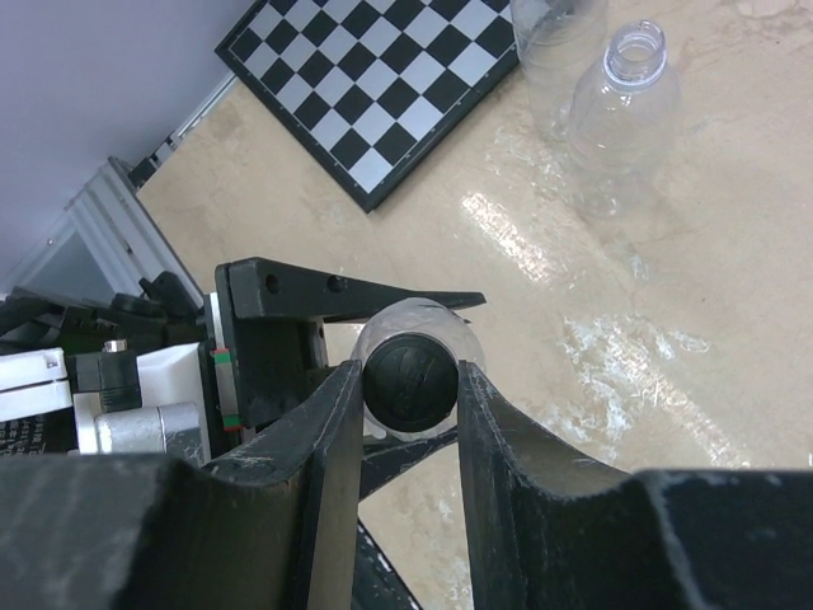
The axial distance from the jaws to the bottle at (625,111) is 19 cm.
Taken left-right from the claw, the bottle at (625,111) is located 12 cm right.
